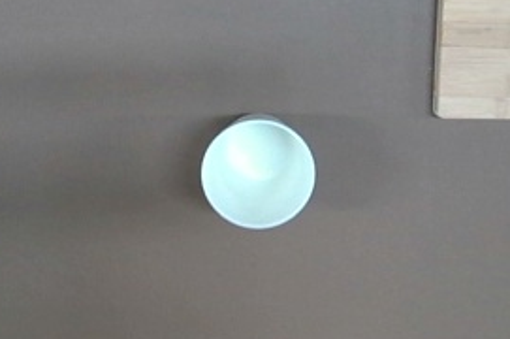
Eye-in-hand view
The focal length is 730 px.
Please check if the cup near (258, 174)'s width goes beyond 4.7 inches. True or false?
Answer: false
What distance is the cup near (258, 174) from the camera at?
Answer: ~22.1 inches
